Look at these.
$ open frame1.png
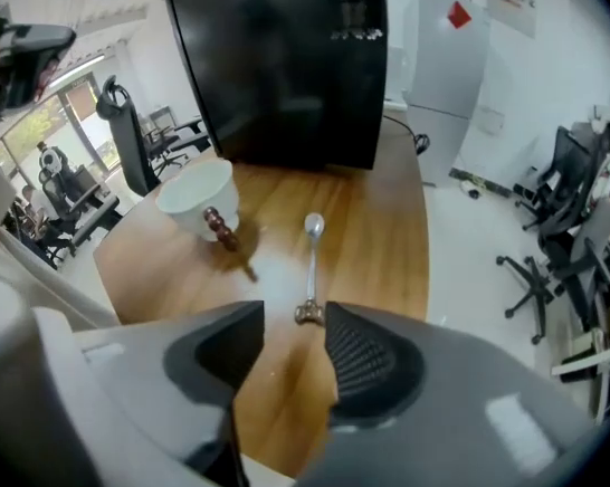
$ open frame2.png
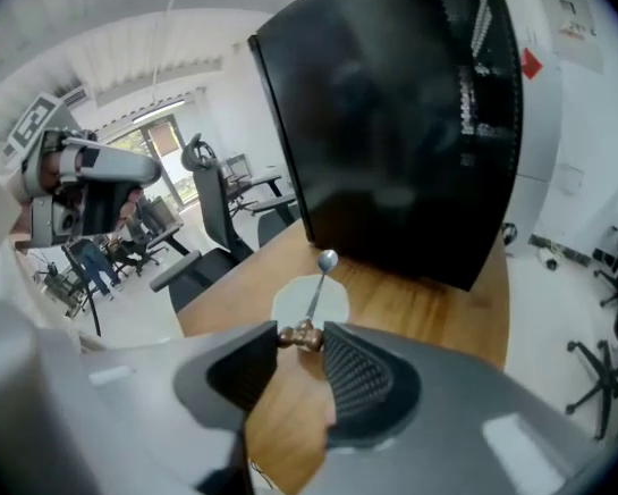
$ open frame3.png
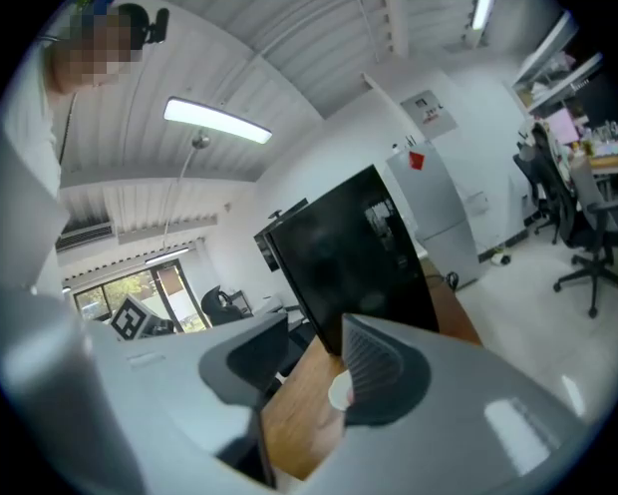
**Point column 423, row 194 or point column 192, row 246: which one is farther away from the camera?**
point column 192, row 246

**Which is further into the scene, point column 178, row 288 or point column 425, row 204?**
point column 178, row 288

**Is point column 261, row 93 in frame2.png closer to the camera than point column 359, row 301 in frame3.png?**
nope

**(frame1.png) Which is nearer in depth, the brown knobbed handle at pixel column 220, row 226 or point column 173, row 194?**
brown knobbed handle at pixel column 220, row 226

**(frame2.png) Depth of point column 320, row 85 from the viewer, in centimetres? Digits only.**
18

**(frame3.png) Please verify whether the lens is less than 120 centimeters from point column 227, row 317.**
yep

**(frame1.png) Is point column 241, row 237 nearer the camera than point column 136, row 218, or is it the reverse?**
point column 241, row 237

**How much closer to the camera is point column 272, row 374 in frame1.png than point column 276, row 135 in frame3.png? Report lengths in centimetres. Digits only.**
185

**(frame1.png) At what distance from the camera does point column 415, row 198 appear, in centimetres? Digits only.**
25

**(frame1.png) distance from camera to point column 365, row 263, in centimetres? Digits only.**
19

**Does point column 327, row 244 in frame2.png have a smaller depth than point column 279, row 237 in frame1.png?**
nope

